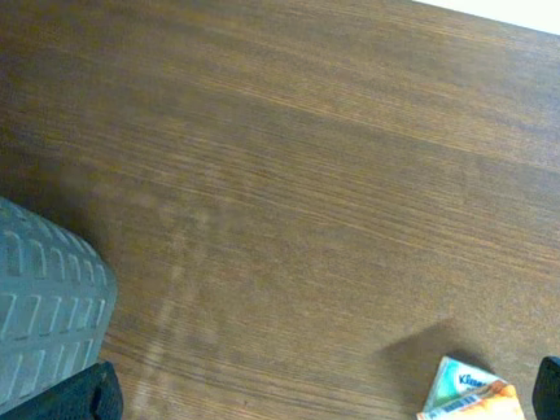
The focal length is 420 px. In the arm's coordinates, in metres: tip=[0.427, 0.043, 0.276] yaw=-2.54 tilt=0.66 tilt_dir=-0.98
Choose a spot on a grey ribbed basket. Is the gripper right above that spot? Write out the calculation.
Grey ribbed basket: pixel (16, 283)
Where the gripper would land: (325, 336)
Gap right in the picture ≈ -0.168 m
Gap up in the picture ≈ 0.031 m
Picture right, in the arm's axes = (cos(yaw), sin(yaw)) = (cos(-2.54), sin(-2.54)) = (-0.824, -0.566)
Picture up, in the arm's axes = (-sin(yaw), cos(yaw)) = (0.566, -0.824)
Move = gap right × picture right + gap up × picture up = -0.168 × (-0.824, -0.566) + 0.031 × (0.566, -0.824) = (0.156, 0.070) m
Goal = tip + move = (0.427, 0.043) + (0.156, 0.070) = (0.583, 0.113) m
Length of the move = √(0.156² + 0.070²) = 0.171 m
Lined up (within 0.02 m)? 0.171 ≥ 0.02, so no
